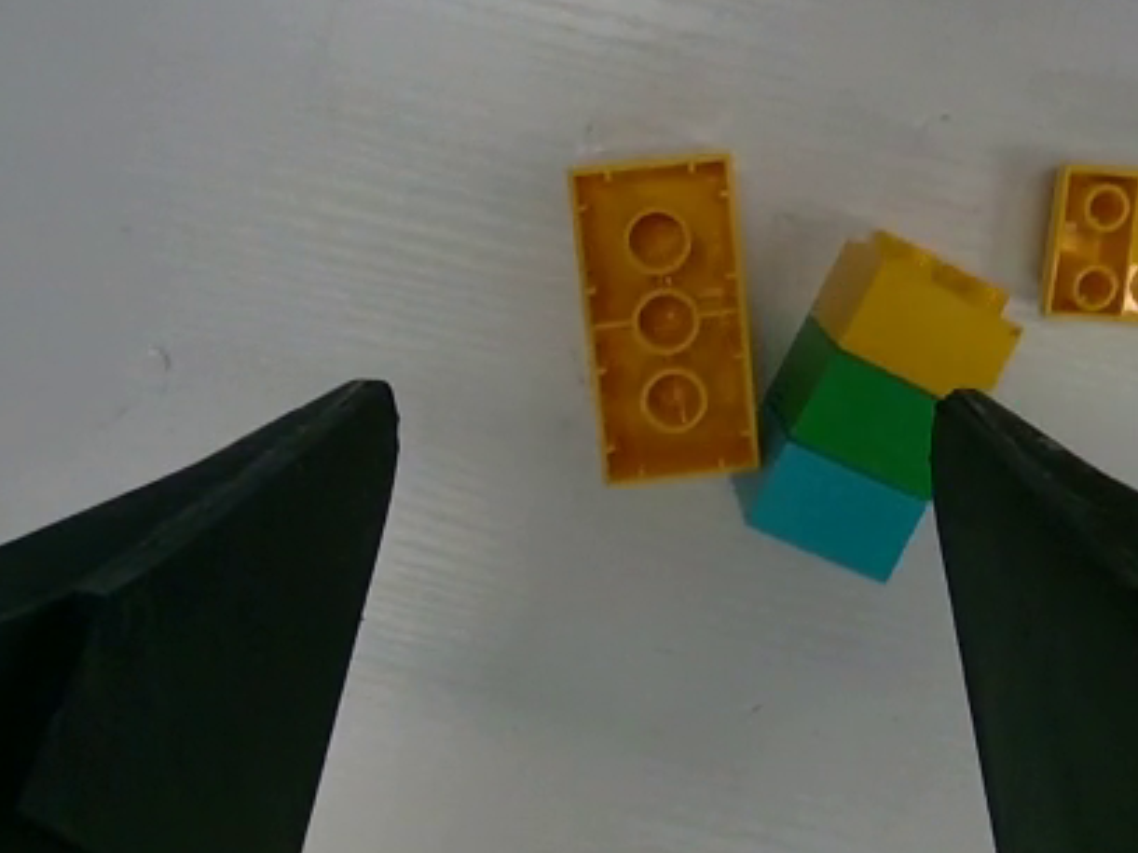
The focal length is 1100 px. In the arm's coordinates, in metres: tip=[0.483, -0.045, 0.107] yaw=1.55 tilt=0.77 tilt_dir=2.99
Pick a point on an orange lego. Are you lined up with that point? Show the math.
Orange lego: at (661, 264)
Going straight down, the gripper lands at: (628, 328)
Gap right in the image ~ 0.006 m
Gap up in the image ~ 0.013 m
Image right, in the arm's axes = (cos(yaw), sin(yaw)) = (cos(1.55), sin(1.55)) = (0.021, 1.000)
Image up, in the arm's axes = (-sin(yaw), cos(yaw)) = (-1.000, 0.021)
Move = gap right * image right + gap up * image up = 0.006 * (0.021, 1.000) + 0.013 * (-1.000, 0.021) = (-0.013, 0.006) m
New position = tip + move = (0.483, -0.045) + (-0.013, 0.006) = (0.470, -0.039) m
Length of the move = sqrt((-0.013)**2 + 0.006**2) = 0.014 m
Lined up (within 0.02 m)? 0.014 < 0.02, so yes
